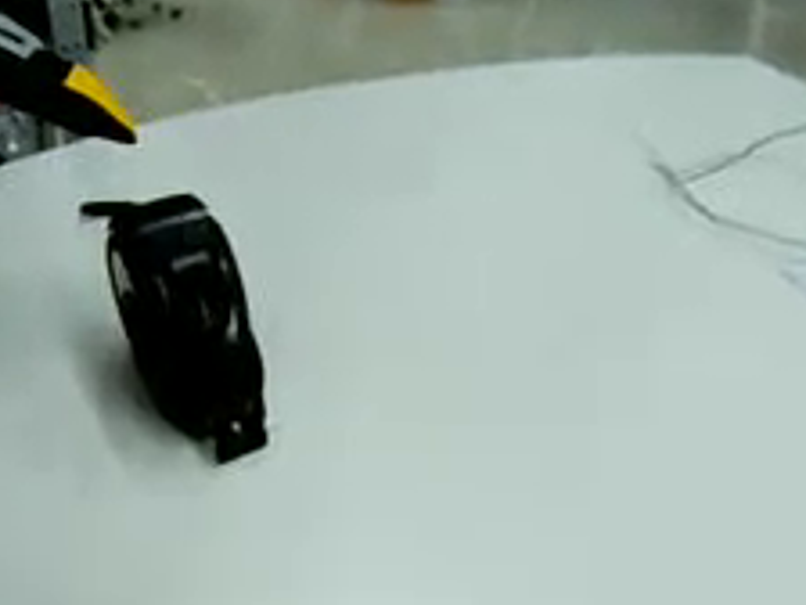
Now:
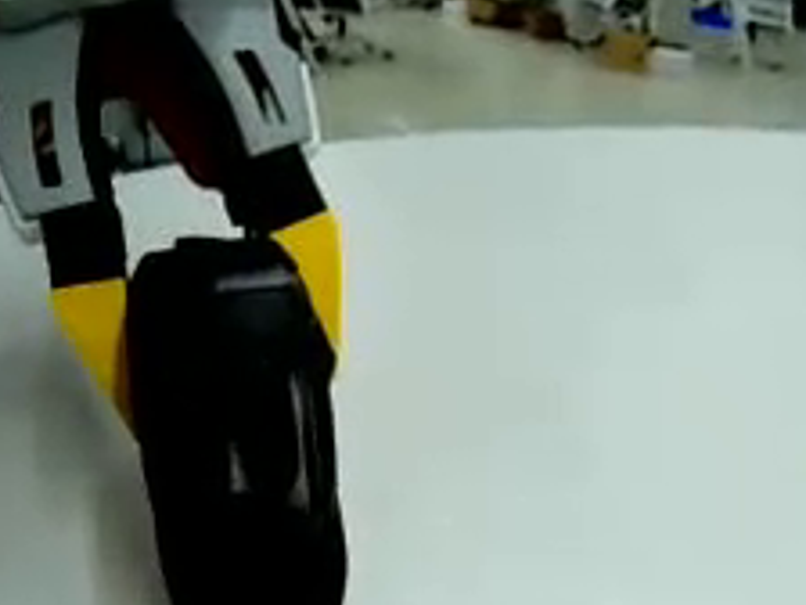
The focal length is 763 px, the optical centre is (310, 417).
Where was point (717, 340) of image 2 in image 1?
[480, 221]
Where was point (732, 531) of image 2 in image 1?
[496, 326]
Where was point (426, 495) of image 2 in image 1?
[305, 331]
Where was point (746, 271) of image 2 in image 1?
[501, 173]
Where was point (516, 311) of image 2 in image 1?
[340, 220]
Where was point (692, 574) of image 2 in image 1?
[473, 350]
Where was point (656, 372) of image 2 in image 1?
[438, 245]
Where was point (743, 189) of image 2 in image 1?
[501, 113]
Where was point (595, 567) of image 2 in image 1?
[414, 353]
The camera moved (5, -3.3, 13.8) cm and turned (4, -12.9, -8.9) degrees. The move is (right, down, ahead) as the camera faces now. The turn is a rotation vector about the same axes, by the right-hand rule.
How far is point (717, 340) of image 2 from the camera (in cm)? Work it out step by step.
Match in image 1: (480, 221)
Lens distortion: too large to triangulate
Estimated depth ≈ 27.6 cm
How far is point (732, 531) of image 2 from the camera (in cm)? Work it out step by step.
Match in image 1: (496, 326)
Lens distortion: too large to triangulate
Estimated depth ≈ 19.9 cm
